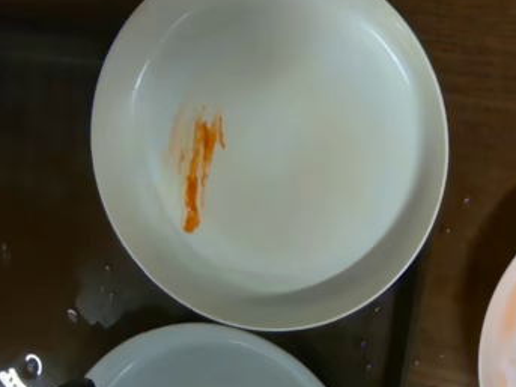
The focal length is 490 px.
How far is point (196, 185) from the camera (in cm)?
27.3
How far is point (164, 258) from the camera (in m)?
0.27
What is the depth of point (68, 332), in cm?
30.7
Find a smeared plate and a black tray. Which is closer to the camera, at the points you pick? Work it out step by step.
Smeared plate: pixel (268, 107), depth ≈ 25.8 cm
Black tray: pixel (0, 276), depth ≈ 31.3 cm
Compare the depths: 25.8 < 31.3
Closer: smeared plate
